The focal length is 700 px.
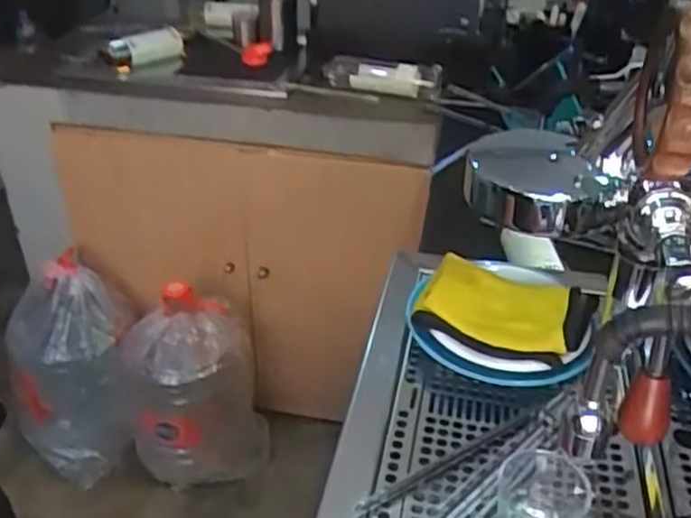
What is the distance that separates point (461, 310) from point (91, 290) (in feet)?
4.147

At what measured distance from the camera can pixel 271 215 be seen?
5.117ft

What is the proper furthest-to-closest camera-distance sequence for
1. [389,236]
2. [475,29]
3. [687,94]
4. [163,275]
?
[163,275] > [475,29] > [389,236] > [687,94]

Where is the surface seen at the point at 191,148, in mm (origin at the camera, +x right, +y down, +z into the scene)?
(-338, -244, 1571)

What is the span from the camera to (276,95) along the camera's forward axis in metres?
1.505

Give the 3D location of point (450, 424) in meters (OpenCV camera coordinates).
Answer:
(0.077, 0.121, 0.513)

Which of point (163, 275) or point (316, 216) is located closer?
point (316, 216)

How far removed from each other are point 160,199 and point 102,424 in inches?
23.07

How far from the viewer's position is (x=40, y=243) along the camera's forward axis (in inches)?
64.87

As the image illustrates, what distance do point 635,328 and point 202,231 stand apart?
1471mm

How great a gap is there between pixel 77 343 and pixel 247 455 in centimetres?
46.9

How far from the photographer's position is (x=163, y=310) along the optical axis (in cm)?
158.7

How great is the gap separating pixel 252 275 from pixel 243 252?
0.064m

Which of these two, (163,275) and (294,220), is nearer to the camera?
(294,220)

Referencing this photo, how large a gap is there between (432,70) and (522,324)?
114.3 centimetres

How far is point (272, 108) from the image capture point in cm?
147.0

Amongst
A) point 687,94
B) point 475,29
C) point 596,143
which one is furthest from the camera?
point 475,29

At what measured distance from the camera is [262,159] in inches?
57.69

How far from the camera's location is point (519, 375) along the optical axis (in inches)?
20.74

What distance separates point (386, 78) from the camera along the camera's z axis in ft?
5.186

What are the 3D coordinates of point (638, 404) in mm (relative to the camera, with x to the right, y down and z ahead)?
(160, 80, 378)

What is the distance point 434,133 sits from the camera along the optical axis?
138.0cm

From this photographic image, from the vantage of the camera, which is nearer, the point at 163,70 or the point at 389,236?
the point at 389,236
